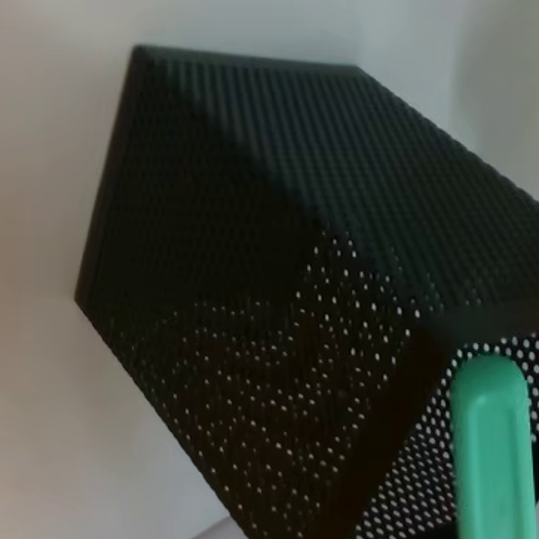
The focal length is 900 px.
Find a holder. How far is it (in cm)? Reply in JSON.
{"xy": [290, 342], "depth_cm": 17.3}
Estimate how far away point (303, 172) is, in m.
0.177
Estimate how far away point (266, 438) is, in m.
0.182
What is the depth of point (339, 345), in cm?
16.2
